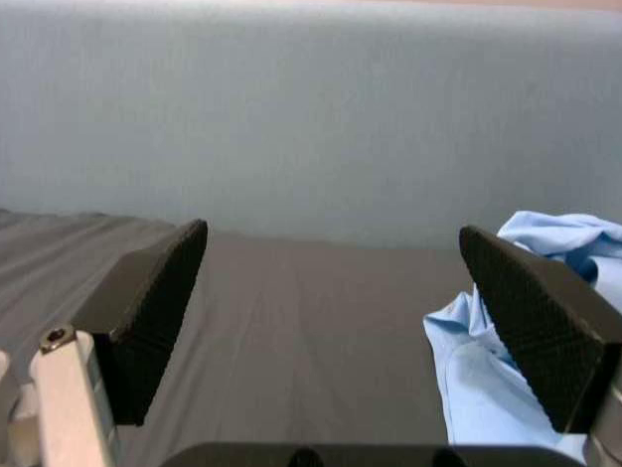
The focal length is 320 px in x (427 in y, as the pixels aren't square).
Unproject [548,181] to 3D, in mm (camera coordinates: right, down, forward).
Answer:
(475, -78, 643)

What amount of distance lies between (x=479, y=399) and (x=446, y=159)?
1.284ft

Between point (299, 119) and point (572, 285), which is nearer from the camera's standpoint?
point (572, 285)

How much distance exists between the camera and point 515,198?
65.5cm

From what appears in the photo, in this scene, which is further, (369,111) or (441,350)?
(369,111)

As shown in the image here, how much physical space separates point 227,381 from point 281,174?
14.28 inches

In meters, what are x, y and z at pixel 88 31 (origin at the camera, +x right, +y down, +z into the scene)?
(-0.402, -0.274, 0.567)

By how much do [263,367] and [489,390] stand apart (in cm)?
25.0

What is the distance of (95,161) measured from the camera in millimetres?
665

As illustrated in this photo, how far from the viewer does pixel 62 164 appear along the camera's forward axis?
66.8cm

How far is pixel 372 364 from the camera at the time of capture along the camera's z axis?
401 mm

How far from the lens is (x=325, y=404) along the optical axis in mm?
352

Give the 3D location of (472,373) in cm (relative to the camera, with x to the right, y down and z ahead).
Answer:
(18.1, 11.8, 36.0)

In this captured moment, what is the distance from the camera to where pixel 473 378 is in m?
0.35

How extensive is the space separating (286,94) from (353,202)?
20.9cm

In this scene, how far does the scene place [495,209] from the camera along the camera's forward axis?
66.0 centimetres

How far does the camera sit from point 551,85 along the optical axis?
577 mm

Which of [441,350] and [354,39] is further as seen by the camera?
[354,39]

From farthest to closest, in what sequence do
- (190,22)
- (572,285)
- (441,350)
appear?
1. (190,22)
2. (441,350)
3. (572,285)

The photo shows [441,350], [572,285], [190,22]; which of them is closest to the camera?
[572,285]

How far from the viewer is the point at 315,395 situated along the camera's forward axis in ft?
1.18

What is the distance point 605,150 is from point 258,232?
69.3 centimetres

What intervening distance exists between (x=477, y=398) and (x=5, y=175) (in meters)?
0.94
